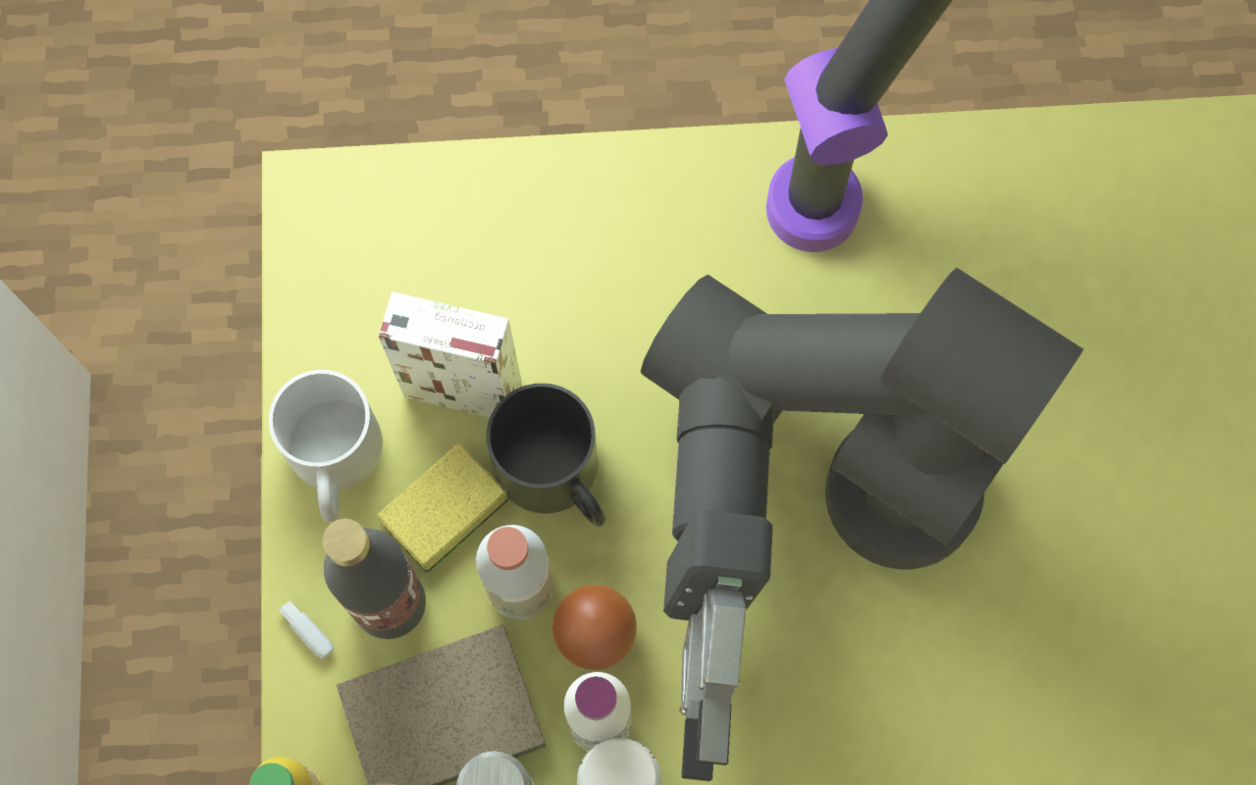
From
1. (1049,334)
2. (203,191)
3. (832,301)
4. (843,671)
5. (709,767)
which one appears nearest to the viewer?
(1049,334)

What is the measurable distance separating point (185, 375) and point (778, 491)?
94.4 cm

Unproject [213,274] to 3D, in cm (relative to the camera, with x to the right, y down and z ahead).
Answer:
(-50.7, -14.5, 218.8)

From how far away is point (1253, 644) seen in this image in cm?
143.7

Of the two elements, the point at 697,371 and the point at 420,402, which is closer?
the point at 697,371

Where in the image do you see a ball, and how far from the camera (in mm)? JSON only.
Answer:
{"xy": [595, 627], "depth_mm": 1378}

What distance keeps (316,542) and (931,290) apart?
56.0 cm

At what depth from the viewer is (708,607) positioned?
4.250 ft

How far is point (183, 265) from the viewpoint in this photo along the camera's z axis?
219.1 centimetres

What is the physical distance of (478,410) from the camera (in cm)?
148.5

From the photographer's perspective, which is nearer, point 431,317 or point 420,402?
point 431,317

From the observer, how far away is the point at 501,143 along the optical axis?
1573 millimetres

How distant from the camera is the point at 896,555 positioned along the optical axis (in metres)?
1.426

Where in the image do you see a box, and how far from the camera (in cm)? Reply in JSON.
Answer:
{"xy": [449, 354], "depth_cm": 135.4}

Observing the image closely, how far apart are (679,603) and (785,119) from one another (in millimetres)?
1045

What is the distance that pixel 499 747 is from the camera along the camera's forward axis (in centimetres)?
139.5

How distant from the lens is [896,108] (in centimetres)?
224.8

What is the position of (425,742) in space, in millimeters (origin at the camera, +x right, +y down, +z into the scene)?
(-158, 273, 1397)

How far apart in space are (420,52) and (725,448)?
1100 millimetres
